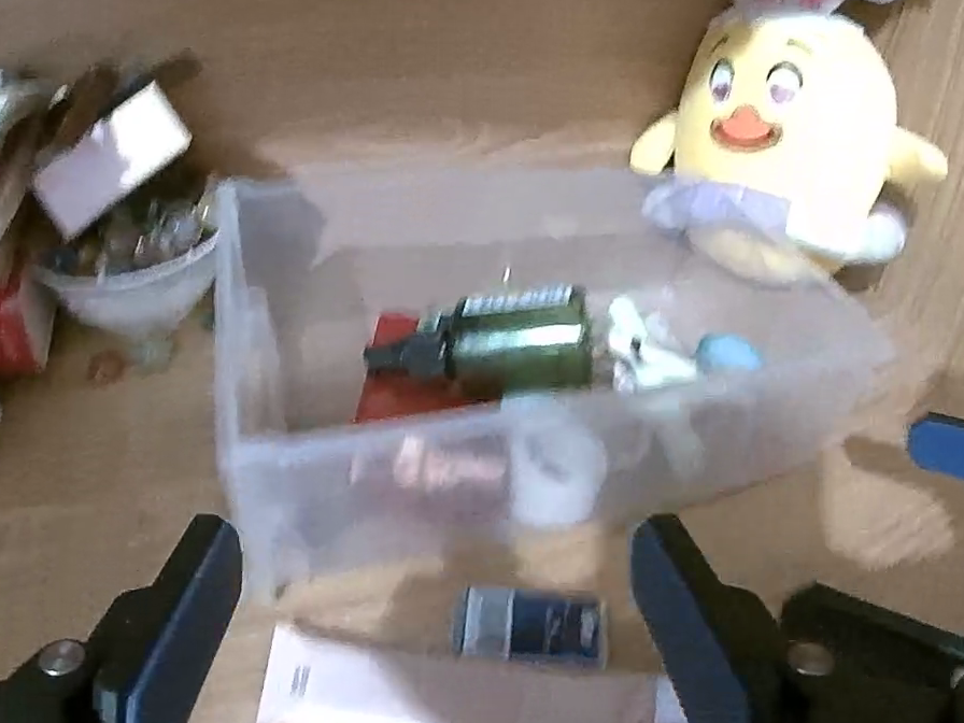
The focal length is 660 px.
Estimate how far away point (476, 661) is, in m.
0.193
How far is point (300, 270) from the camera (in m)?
0.311
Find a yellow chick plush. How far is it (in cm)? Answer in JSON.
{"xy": [781, 137], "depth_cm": 32.0}
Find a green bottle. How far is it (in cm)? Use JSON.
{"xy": [524, 341], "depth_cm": 24.9}
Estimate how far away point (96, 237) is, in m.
0.272
